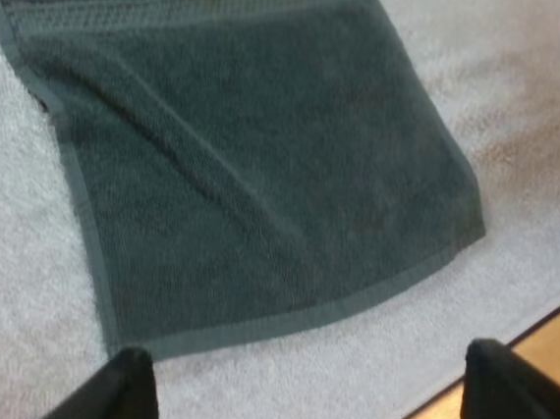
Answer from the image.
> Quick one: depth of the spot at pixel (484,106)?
About 19 in.
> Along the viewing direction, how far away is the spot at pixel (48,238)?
About 13 in.
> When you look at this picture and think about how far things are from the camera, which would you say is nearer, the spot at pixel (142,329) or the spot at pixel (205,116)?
The spot at pixel (142,329).
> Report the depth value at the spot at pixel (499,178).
About 18 in.
